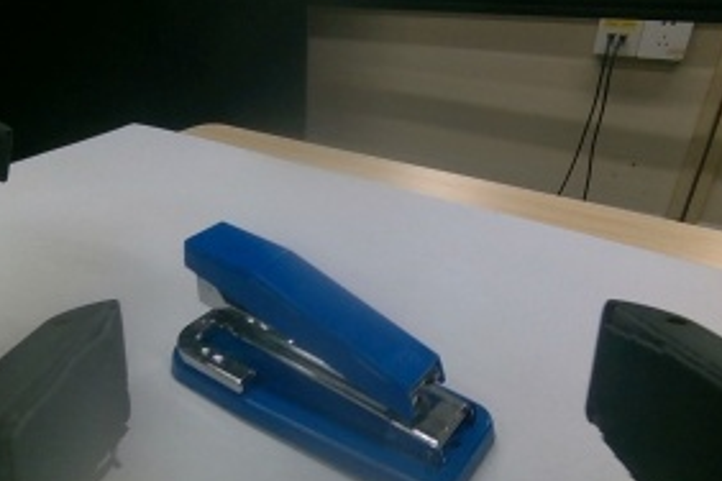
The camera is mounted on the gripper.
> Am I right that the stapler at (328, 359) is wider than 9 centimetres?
no
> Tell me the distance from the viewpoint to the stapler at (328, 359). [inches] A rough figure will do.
8
